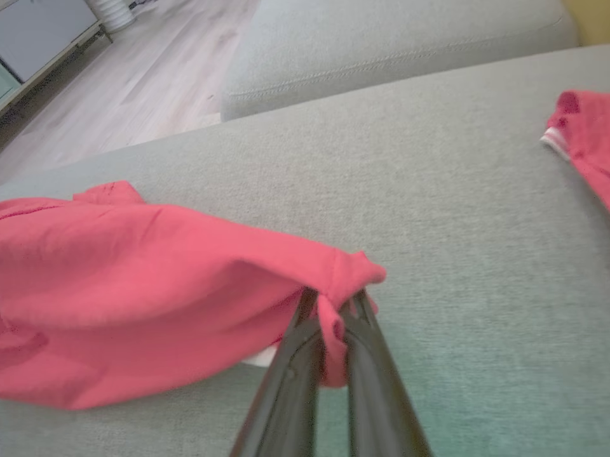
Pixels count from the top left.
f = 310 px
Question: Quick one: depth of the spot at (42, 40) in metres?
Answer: 2.05 metres

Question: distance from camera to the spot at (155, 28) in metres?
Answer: 2.45 metres

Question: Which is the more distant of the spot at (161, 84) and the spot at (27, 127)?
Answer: The spot at (27, 127)

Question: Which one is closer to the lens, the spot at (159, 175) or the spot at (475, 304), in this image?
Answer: The spot at (475, 304)

